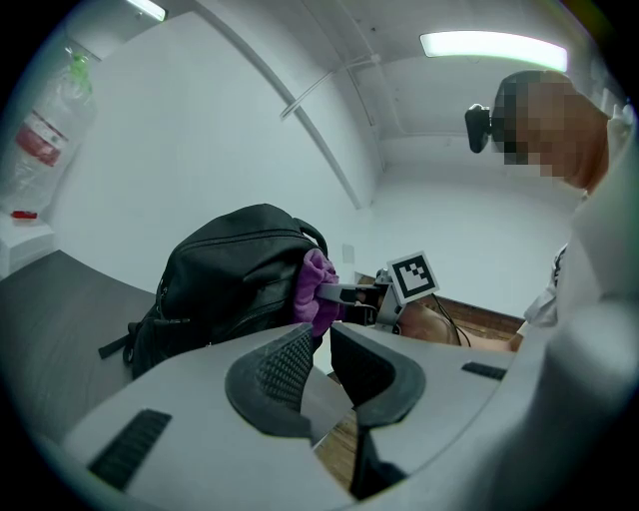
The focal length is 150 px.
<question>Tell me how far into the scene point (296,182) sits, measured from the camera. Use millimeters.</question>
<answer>1019 mm</answer>
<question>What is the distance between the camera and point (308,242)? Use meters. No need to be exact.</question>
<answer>0.24 m</answer>
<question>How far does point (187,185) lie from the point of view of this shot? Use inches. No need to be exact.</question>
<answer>21 in</answer>
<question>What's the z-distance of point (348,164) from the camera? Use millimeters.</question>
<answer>1361 mm</answer>
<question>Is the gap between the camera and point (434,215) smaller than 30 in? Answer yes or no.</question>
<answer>No</answer>
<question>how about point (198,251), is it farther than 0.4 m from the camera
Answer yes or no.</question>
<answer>No</answer>
